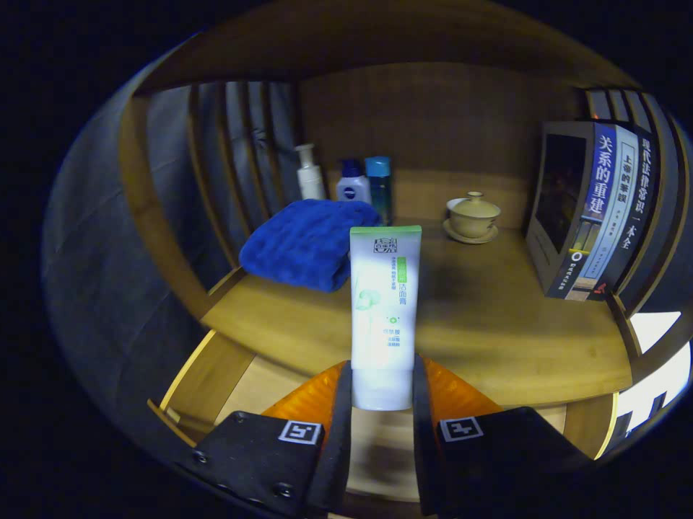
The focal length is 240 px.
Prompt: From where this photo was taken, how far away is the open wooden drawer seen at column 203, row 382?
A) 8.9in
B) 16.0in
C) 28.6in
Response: A)

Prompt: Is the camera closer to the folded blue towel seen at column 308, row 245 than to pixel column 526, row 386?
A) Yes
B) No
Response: B)

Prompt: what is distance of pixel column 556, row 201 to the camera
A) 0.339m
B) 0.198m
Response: B)

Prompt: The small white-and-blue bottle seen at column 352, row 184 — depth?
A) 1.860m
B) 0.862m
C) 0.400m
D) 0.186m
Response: C)

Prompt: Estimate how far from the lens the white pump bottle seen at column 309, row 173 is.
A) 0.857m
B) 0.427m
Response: B)

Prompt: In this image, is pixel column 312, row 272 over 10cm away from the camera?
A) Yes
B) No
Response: A)

